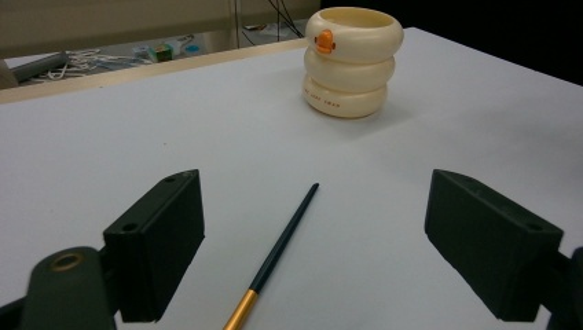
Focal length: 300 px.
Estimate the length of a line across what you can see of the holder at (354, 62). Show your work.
Real size ≈ 9.8 cm
Endpoints: (304, 59), (394, 65)
Size in the image = √((394 - 304)² + (65 - 59)²) = 90 px
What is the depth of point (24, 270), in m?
0.186
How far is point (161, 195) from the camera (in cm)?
7.9
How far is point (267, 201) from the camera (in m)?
0.243
